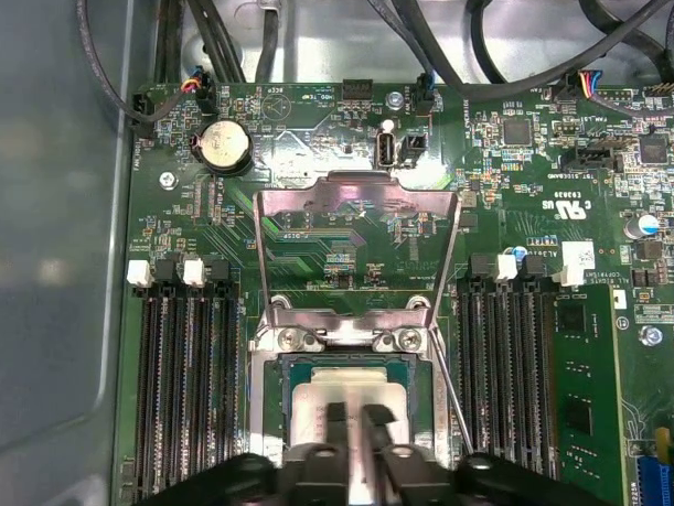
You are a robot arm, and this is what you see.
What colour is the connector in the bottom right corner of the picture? The connector in the bottom right corner is blue.
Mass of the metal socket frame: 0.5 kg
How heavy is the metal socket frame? The metal socket frame has a mass of 0.5 kg.
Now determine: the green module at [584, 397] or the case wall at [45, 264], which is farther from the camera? the green module
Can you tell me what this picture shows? It shows a robot gripper over the open processor socket of a green computer motherboard, with memory slots on both sides and black cables along the top.
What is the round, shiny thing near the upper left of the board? It looks like a coin cell battery sitting in a holder.
